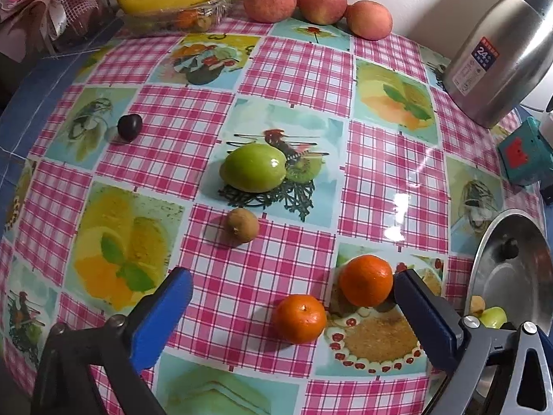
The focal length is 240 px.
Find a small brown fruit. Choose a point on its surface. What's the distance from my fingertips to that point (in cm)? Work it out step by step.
Where the fingertips would meet: pixel (291, 261), depth ≈ 13.1 cm
Small brown fruit: pixel (242, 223), depth ≈ 17.0 cm
Ahead = object depth - fingertip depth = 17.0 - 13.1 = 3.9 cm
Right of the fingertips ≈ -3.5 cm
Down from the fingertips ≈ -1.6 cm
Distance = √(ahead² + right² + down²) = √(3.9² + (-3.5)² + (-1.6)²) = 5.5 cm
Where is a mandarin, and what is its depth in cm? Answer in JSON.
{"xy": [365, 280], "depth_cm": 15.6}
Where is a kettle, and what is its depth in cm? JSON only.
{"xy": [481, 82], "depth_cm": 23.0}
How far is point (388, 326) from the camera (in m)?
0.175
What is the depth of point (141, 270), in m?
0.168
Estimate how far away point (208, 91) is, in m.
0.235
